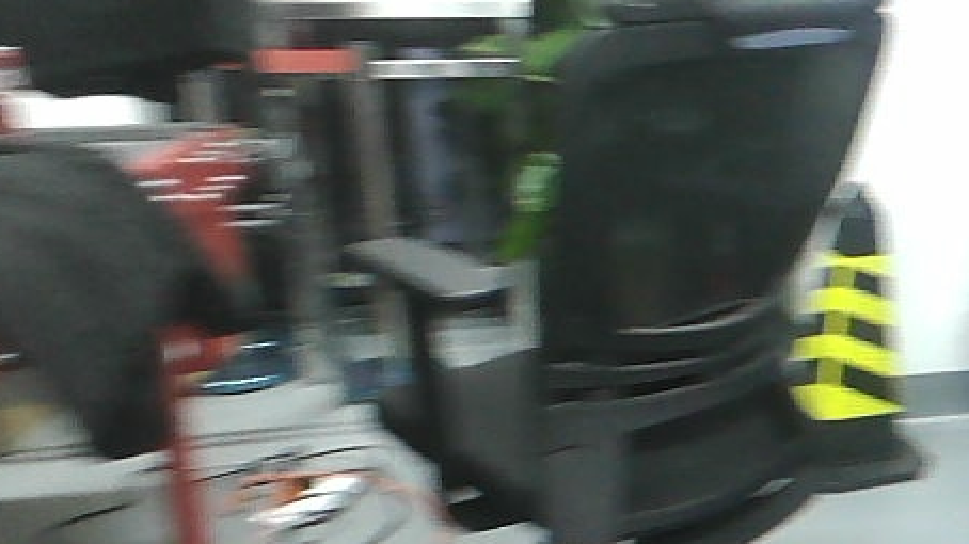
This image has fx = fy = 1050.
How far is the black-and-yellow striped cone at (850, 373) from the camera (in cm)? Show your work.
True size ≈ 49.4 cm
Edge pixels: (832, 252), (868, 486)
Size in pixels = √((868 − 832)² + (486 − 252)²) = 237 px
Depth = focal length × true size ÷ size in pixels = 1050 × 49.4 ÷ 237 = 218.9 cm
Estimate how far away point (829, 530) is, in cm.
201.0
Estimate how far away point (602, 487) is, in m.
1.213
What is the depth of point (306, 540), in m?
1.939
